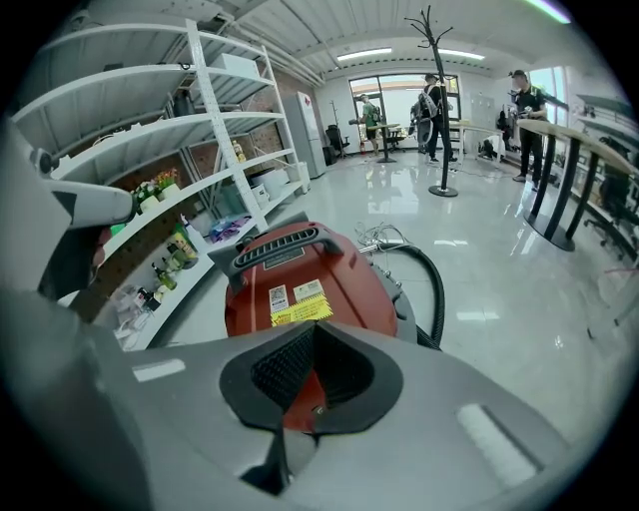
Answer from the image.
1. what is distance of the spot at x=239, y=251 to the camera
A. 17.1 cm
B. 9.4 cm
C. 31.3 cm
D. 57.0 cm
C
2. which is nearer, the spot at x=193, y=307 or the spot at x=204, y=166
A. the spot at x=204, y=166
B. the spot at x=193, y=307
B
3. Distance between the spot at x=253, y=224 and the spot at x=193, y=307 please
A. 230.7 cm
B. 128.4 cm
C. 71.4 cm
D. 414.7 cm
C
